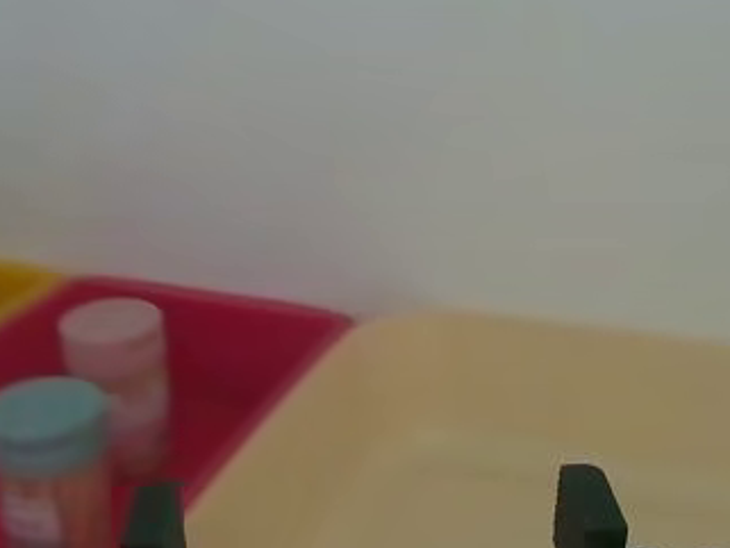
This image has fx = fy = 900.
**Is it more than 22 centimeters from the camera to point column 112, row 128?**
Yes.

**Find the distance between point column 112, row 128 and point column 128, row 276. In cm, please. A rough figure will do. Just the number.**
9

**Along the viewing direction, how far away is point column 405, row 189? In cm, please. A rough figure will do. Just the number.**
45

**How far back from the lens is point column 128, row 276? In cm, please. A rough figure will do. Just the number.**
52

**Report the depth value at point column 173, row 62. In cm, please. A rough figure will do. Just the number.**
47

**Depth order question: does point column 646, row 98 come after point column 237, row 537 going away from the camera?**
Yes.

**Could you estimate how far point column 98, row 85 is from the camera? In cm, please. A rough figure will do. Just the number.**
48

